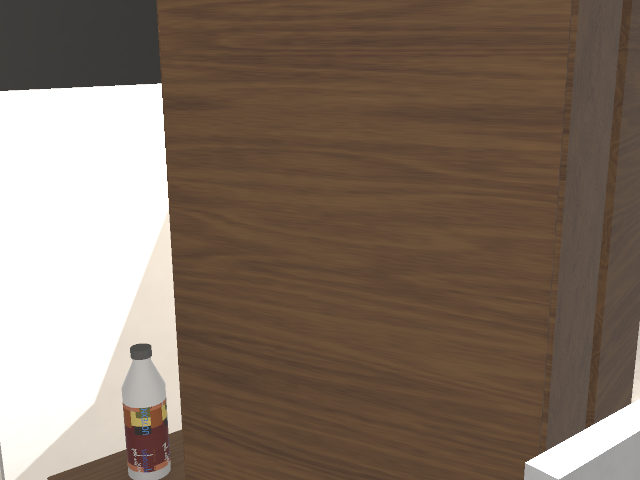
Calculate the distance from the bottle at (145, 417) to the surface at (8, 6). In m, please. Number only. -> 2.778
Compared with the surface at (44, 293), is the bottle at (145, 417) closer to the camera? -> yes
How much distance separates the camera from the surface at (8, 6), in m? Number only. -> 3.303
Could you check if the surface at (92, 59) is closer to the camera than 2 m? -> no
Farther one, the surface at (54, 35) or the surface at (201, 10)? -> surface at (54, 35)
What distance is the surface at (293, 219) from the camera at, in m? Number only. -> 0.766
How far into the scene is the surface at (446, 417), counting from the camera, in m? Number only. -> 0.734
